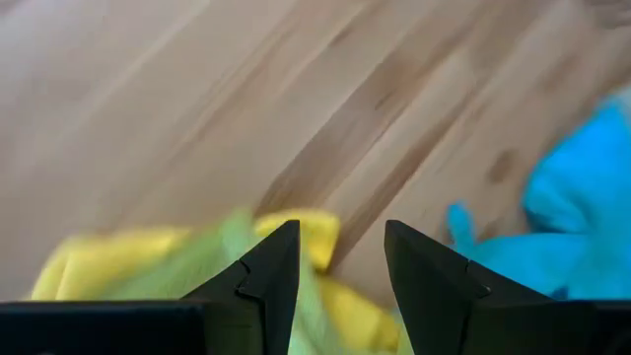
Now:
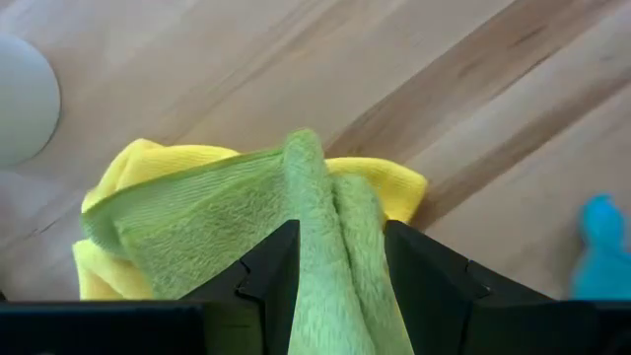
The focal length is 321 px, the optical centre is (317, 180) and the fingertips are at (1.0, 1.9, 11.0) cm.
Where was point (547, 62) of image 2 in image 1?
[404, 114]
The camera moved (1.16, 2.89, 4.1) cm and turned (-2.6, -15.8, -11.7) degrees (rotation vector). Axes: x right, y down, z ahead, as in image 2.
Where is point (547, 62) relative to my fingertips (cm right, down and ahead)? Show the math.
Same point in image 1: (404, 114)
Lens distortion: small
Without the rotation = (404, 114) rotated by (2.6, 15.8, 11.7) degrees = (526, 121)
Shift in y = 121 − 62 = 59 px
Pixels from centre = 121 − 180 = -59 px
Depth = (focal length × move down − pixels from centre × move ahead) ÷ shift = (321 × 2.89 − (-59) × 4.1) ÷ 59 = (927.69 − (-241.9)) ÷ 59 = 1169.59 ÷ 59 = 19.8 cm
Right of the camera ≈ 14.4 cm
Down from the camera ≈ -7.4 cm
Offset = (right, down, depth) − fingertips = (14.4, -7.4, 19.8) − (1.0, 1.9, 11.0) = (13.4, -9.3, 8.8) cm
Is that point where the fingertips would close? no
